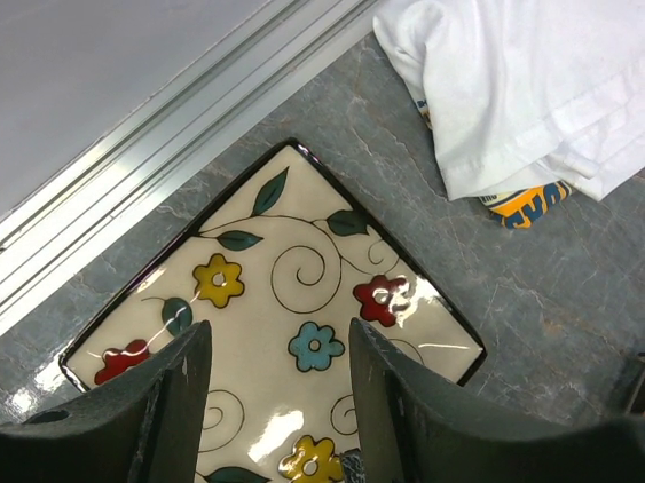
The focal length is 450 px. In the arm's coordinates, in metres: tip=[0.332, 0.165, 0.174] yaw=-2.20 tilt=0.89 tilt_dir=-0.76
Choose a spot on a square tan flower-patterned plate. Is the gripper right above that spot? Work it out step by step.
Square tan flower-patterned plate: at (284, 260)
Going straight down, the gripper lands at: (245, 304)
Gap right in the image ≈ 0.025 m
Gap up in the image ≈ 0.030 m
Image right, in the arm's axes = (cos(yaw), sin(yaw)) = (cos(-2.20), sin(-2.20)) = (-0.589, -0.808)
Image up, in the arm's axes = (-sin(yaw), cos(yaw)) = (0.808, -0.589)
Move = gap right × image right + gap up × image up = 0.025 × (-0.589, -0.808) + 0.030 × (0.808, -0.589) = (0.010, -0.038) m
Goal = tip + move = (0.332, 0.165) + (0.010, -0.038) = (0.342, 0.127) m
Distance to move = √(0.010² + (-0.038)²) = 0.039 m
Lined up (within 0.02 m)? 0.039 ≥ 0.02, so no
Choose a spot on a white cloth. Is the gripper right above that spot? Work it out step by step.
White cloth: at (532, 85)
Going straight down, the gripper lands at: (245, 304)
Gap right in the image ≈ 0.187 m
Gap up in the image ≈ 0.145 m
Image right, in the arm's axes = (cos(yaw), sin(yaw)) = (cos(-2.20), sin(-2.20)) = (-0.589, -0.808)
Image up, in the arm's axes = (-sin(yaw), cos(yaw)) = (0.808, -0.589)
Move = gap right × image right + gap up × image up = 0.187 × (-0.589, -0.808) + 0.145 × (0.808, -0.589) = (0.007, -0.237) m
Goal = tip + move = (0.332, 0.165) + (0.007, -0.237) = (0.339, -0.072) m
Distance to move = √(0.007² + (-0.237)²) = 0.237 m
Lined up (within 0.02 m)? 0.237 ≥ 0.02, so no
